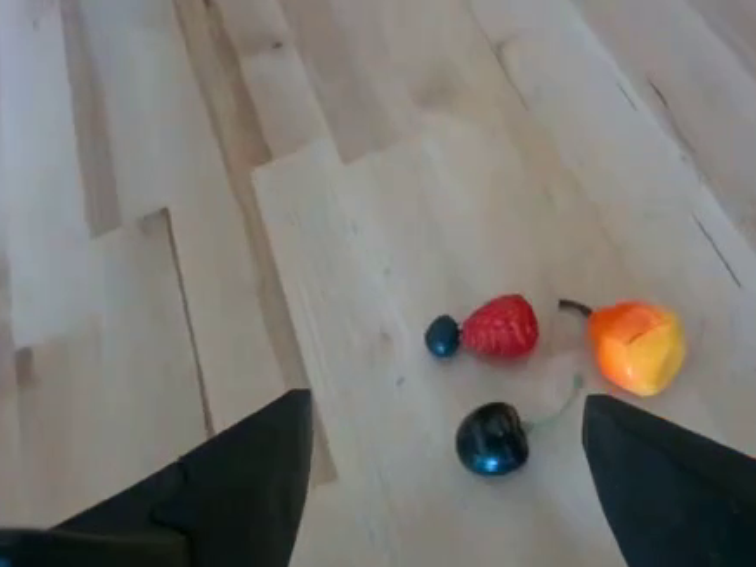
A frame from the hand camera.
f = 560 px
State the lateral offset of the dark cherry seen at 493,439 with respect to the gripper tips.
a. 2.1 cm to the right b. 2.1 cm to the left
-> a
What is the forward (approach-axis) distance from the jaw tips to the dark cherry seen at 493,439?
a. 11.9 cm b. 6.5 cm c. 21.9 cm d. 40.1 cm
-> b
